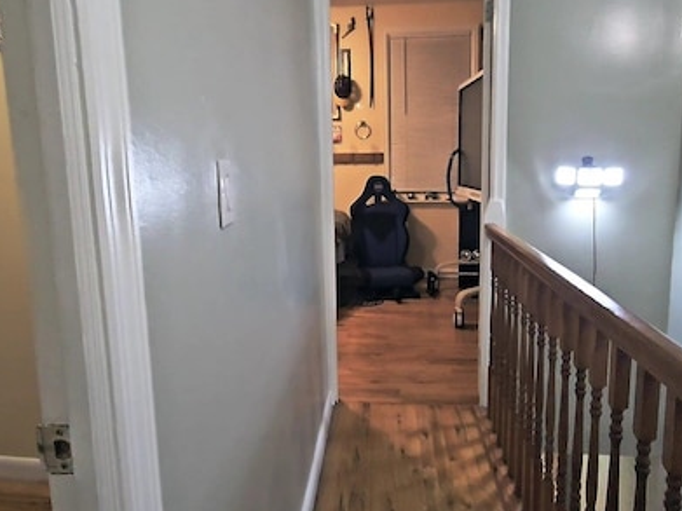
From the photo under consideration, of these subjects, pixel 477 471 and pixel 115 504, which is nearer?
pixel 115 504

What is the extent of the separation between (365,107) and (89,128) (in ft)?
15.2

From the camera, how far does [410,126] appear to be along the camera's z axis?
5014mm

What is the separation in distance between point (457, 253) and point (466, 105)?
1.40m

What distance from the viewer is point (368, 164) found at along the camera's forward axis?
5139 mm

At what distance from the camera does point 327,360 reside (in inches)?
107

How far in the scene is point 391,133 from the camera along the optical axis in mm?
5046

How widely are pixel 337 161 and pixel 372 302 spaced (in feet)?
4.60

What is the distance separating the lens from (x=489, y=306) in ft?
8.69

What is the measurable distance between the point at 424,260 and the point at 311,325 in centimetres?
302

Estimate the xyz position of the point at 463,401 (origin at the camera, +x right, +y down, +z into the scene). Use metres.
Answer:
(0.64, 0.76, 2.83)

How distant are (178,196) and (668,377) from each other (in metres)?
0.83

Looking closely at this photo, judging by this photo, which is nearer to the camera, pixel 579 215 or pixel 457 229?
pixel 579 215

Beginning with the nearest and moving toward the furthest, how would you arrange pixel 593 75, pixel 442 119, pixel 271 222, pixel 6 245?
1. pixel 271 222
2. pixel 6 245
3. pixel 593 75
4. pixel 442 119

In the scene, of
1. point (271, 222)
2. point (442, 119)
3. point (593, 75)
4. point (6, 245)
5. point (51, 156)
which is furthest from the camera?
point (442, 119)

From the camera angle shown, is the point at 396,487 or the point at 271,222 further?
the point at 396,487

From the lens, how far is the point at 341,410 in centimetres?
276

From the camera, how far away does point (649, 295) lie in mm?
2637

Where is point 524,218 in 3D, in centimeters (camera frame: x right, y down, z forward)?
(91, -18, 265)

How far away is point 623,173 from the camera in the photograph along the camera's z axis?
2552 mm

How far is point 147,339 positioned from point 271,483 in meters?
0.88

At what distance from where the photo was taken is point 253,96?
133cm

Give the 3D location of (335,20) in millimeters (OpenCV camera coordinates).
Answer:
(-37, -2122, 4918)
